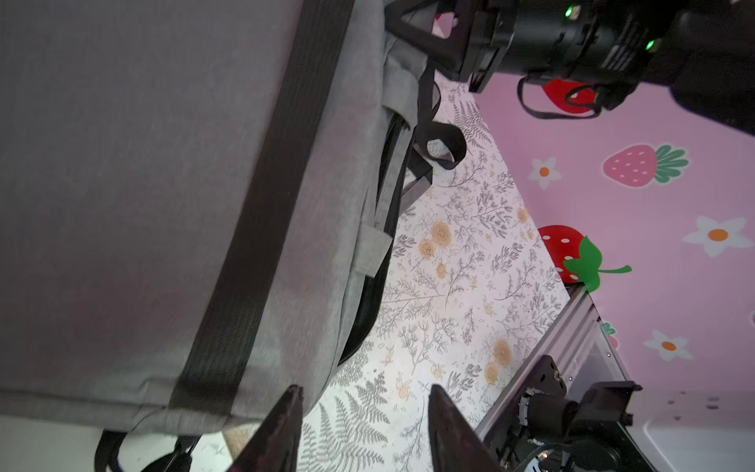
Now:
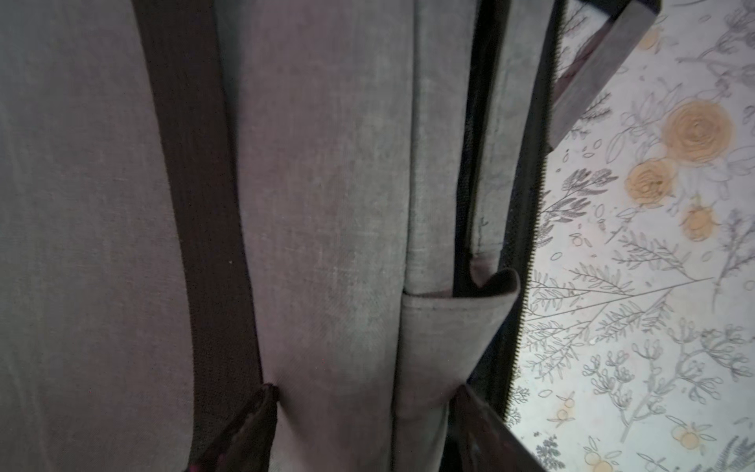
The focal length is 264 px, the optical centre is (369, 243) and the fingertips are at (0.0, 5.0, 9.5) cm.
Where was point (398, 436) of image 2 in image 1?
[350, 282]
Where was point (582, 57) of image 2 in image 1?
[406, 188]
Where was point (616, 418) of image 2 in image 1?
[410, 361]
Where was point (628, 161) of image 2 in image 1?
[420, 237]
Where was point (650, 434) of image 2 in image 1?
[423, 370]
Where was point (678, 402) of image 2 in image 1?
[433, 353]
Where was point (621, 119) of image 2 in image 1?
[418, 219]
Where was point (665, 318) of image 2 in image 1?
[430, 311]
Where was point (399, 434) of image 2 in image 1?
[351, 281]
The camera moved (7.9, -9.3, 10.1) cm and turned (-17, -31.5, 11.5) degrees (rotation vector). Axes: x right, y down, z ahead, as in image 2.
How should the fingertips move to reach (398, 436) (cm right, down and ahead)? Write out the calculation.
Same point in image 1: (350, 282)
Lens distortion: small
Without the rotation = (350, 282) rotated by (17, 31.5, -11.5) degrees = (507, 188)
Disparity in y = 188 − 436 = -248 px
Pixels from centre = 188 − 243 = -55 px
Depth = (focal length × move down − pixels from centre × move ahead) / disparity = (264 × (-9.3) − (-55) × 10.1) / (-248) = (-2455.2 − (-555.5)) / (-248) = -1899.7 / (-248) = 7.7 cm
Right of the camera ≈ 0.9 cm
Down from the camera ≈ 5.3 cm
From the fingertips = (right, down, depth) − fingertips = (0.9, 5.3, 7.7) − (0.0, 5.0, 9.5) = (0.9, 0.3, -1.8) cm
Is that point where the fingertips would close? yes
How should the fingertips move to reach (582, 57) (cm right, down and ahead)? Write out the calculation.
Same point in image 1: (406, 188)
Lens distortion: small, but non-square pixels can throw off triangulation
Depth by eye ≈ 17.0 cm
Right of the camera ≈ 13.8 cm
Down from the camera ≈ -11.3 cm
From the fingertips = (right, down, depth) − fingertips = (13.8, -11.3, 17.0) − (0.0, 5.0, 9.5) = (13.8, -16.3, 7.5) cm
Is that point where the fingertips would close? no
